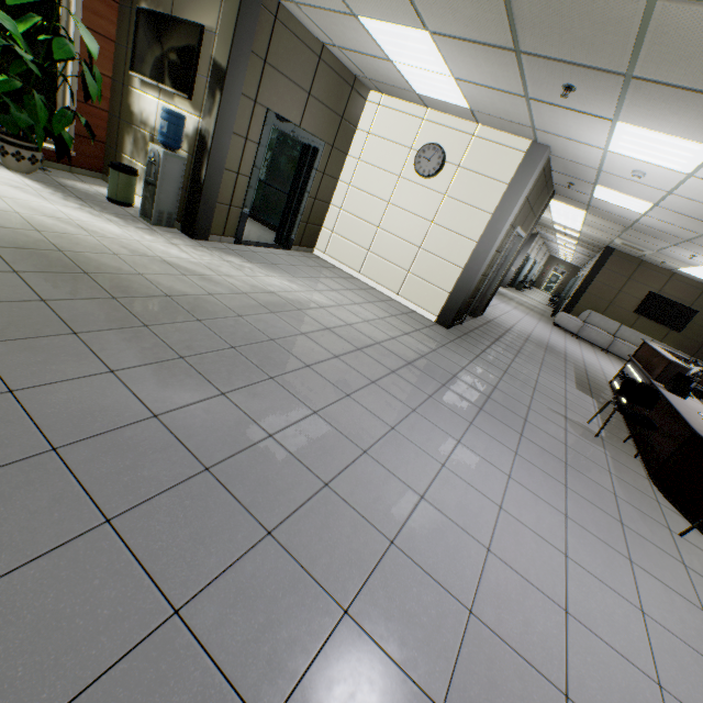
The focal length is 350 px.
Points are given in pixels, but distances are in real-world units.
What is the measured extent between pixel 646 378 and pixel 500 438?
4.66 m

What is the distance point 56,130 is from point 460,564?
687 centimetres

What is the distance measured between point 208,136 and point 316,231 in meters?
3.13

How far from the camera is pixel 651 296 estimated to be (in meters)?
12.3

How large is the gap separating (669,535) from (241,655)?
13.0 ft

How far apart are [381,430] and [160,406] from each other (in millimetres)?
1653

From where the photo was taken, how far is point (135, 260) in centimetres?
394

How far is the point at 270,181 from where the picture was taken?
8.18 metres

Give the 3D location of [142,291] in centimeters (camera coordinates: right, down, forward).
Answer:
(-202, -58, 339)

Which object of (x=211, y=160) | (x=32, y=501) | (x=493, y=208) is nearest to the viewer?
(x=32, y=501)

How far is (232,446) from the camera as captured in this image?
2156 millimetres

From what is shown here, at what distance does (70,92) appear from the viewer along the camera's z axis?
527cm

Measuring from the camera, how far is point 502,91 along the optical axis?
4.35 m

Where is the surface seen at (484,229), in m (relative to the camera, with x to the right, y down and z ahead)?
(2.32, -2.13, 6.11)

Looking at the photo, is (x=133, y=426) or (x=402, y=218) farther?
(x=402, y=218)

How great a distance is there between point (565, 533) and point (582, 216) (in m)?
9.79

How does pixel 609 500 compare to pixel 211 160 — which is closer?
pixel 609 500

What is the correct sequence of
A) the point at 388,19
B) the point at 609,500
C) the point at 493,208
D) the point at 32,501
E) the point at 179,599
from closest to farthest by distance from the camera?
the point at 179,599 < the point at 32,501 < the point at 609,500 < the point at 388,19 < the point at 493,208

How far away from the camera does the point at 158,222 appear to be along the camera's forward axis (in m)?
5.25

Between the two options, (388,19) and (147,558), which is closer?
(147,558)

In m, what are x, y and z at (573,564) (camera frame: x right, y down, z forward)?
(1.54, 1.47, 2.44)

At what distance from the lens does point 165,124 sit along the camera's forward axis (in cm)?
474

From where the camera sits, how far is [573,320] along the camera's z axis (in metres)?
13.0
